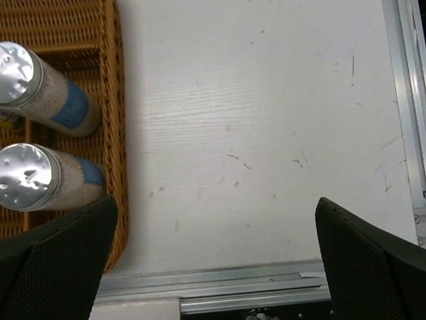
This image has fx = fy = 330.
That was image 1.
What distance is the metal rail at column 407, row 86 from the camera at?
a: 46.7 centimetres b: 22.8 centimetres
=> a: 46.7 centimetres
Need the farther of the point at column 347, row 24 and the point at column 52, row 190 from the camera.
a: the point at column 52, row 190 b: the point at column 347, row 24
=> b: the point at column 347, row 24
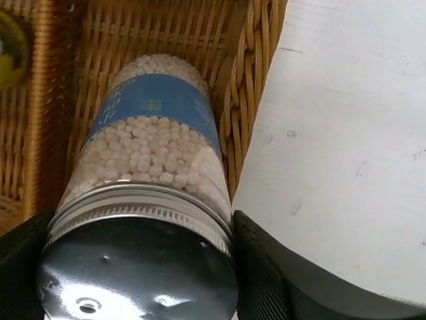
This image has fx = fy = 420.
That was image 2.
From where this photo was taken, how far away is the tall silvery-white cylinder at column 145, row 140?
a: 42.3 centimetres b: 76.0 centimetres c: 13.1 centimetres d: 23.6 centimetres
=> c: 13.1 centimetres
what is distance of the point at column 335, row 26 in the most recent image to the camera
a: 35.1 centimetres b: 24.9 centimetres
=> b: 24.9 centimetres
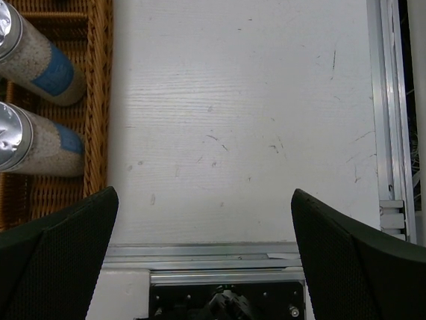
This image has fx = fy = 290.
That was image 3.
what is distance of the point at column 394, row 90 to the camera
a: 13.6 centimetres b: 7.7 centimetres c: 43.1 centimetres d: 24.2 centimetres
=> c: 43.1 centimetres
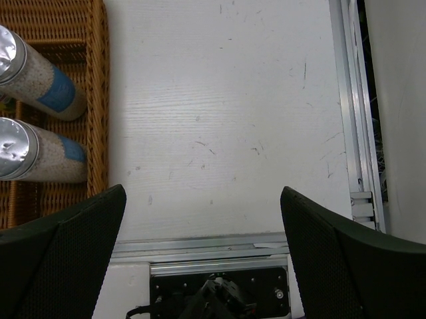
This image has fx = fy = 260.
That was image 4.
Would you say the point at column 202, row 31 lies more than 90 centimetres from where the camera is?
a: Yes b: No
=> b: No
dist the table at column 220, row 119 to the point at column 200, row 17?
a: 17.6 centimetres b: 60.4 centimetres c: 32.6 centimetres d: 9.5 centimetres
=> a: 17.6 centimetres
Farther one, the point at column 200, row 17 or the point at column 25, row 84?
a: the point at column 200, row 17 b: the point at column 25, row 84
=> a: the point at column 200, row 17
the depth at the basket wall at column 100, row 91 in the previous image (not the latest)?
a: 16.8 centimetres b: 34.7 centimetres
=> b: 34.7 centimetres
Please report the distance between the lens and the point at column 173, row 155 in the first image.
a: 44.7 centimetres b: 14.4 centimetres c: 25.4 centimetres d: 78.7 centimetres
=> a: 44.7 centimetres
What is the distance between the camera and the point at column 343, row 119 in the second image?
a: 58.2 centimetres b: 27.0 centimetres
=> b: 27.0 centimetres
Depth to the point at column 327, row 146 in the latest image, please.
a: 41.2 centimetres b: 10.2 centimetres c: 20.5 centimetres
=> a: 41.2 centimetres
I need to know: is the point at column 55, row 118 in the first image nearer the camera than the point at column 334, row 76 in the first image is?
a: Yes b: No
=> a: Yes
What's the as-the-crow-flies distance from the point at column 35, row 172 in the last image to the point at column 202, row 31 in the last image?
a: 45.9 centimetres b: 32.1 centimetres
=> b: 32.1 centimetres
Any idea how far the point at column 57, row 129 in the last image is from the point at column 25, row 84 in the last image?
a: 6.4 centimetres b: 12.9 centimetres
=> b: 12.9 centimetres
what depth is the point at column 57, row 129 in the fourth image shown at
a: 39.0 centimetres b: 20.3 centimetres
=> a: 39.0 centimetres
